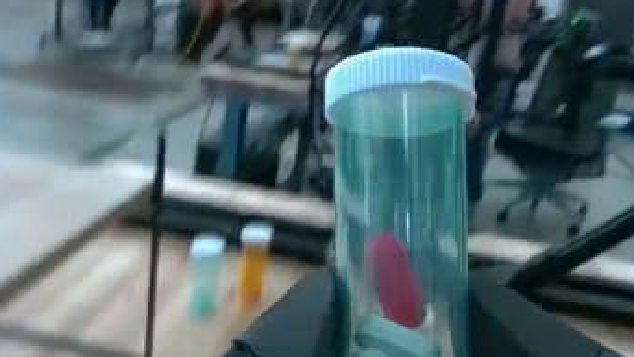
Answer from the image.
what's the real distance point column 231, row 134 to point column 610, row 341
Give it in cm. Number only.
131
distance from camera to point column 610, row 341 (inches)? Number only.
22
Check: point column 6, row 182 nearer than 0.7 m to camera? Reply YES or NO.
YES
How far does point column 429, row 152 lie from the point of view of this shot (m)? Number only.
0.10
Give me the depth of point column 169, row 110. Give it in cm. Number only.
420
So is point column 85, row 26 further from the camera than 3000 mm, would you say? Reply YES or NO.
YES
